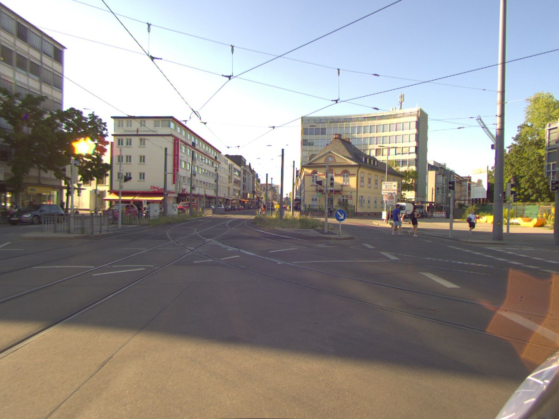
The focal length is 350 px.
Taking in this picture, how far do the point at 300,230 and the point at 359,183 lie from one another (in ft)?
147

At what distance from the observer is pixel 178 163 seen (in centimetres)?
6273

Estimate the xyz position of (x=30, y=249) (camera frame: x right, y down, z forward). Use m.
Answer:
(-7.83, 1.22, 10.49)

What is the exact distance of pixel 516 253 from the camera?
12542 millimetres

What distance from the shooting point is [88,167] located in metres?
35.7

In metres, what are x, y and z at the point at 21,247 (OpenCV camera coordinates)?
(-8.55, 1.20, 11.05)

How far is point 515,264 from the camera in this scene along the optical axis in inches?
389

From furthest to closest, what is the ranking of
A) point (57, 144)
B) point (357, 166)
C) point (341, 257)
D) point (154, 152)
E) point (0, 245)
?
1. point (357, 166)
2. point (154, 152)
3. point (57, 144)
4. point (0, 245)
5. point (341, 257)

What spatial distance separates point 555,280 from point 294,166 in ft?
106

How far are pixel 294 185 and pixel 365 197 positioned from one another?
1167 inches

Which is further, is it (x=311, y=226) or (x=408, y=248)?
(x=311, y=226)

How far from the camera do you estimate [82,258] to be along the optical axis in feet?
29.6

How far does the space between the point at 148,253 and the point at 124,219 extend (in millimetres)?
14814

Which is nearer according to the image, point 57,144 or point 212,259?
point 212,259

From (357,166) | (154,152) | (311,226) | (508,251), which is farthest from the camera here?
(357,166)

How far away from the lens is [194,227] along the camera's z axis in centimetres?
2233

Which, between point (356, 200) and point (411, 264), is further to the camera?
point (356, 200)

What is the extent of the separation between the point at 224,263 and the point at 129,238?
7.47m

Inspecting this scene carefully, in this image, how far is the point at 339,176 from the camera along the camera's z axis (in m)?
63.1

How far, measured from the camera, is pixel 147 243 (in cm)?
1267

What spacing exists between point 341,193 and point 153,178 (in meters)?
32.9

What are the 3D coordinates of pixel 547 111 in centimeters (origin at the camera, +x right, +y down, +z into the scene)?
(4138, -1464, 5581)

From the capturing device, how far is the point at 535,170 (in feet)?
192
